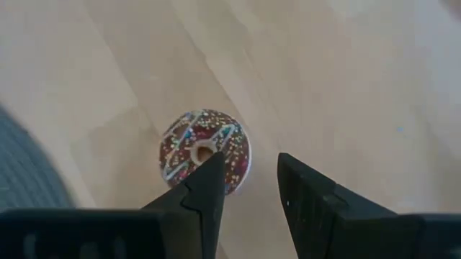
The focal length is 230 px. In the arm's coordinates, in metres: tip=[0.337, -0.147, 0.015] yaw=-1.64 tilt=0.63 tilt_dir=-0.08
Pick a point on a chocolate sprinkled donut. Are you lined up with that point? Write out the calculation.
Chocolate sprinkled donut: pixel (207, 146)
Spot straight below the gripper: (249, 172)
Error right in the picture: about -0.023 m
Error up in the picture: about 0.012 m
Picture right, in the arm's axes = (cos(yaw), sin(yaw)) = (cos(-1.64), sin(-1.64)) = (-0.069, -0.998)
Picture up, in the arm's axes = (-sin(yaw), cos(yaw)) = (0.998, -0.069)
Move = error right * picture right + error up * picture up = -0.023 * (-0.069, -0.998) + 0.012 * (0.998, -0.069) = (0.014, 0.022) m
New position = tip + move = (0.337, -0.147) + (0.014, 0.022) = (0.351, -0.125) m
Distance to move = sqrt(0.014^2 + 0.022^2) = 0.026 m
Lined up (within 0.02 m)? 0.026 >= 0.02, so no
